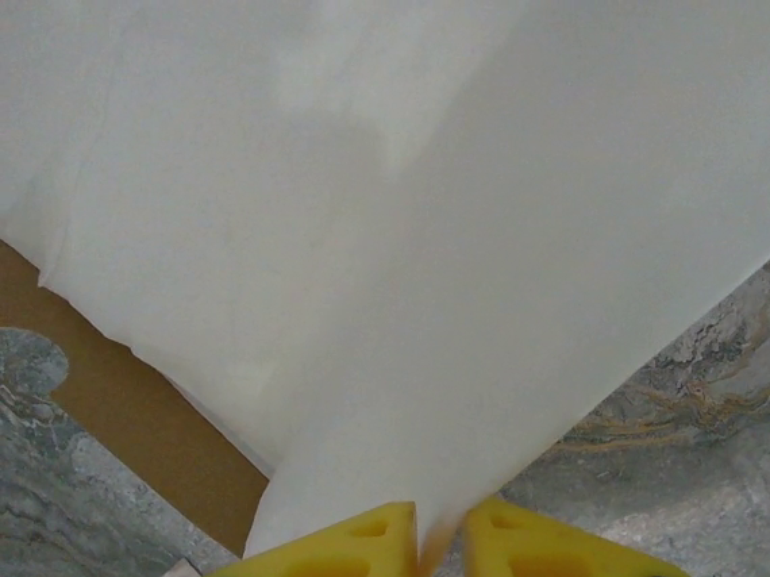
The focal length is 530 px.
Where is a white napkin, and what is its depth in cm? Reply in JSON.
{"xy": [405, 243], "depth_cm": 15.2}
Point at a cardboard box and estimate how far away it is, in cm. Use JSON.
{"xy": [135, 406], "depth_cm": 17.3}
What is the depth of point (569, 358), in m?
0.16
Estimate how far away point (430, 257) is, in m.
0.15
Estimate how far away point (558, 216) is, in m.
0.14
